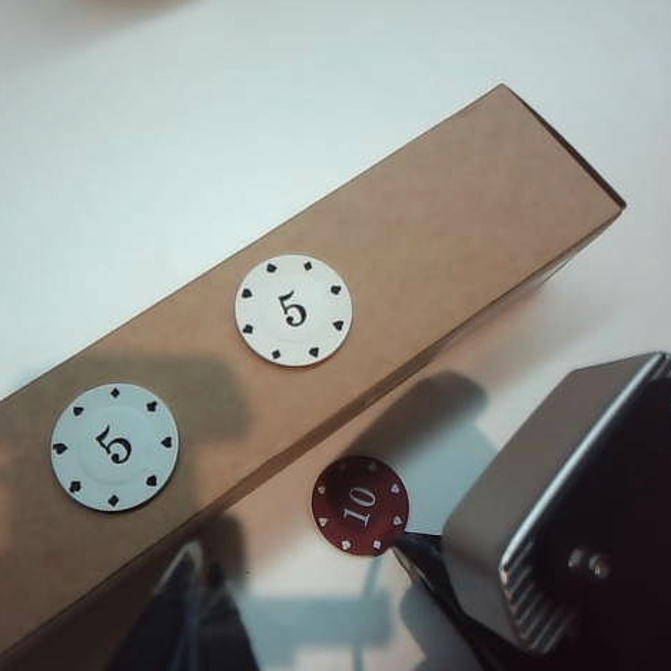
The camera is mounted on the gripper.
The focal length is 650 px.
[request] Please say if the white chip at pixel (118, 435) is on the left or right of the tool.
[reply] Left.
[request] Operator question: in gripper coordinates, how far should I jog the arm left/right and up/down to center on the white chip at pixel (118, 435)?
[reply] 3.5 cm left and 4.6 cm down.
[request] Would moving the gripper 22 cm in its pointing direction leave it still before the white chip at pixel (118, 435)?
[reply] No.
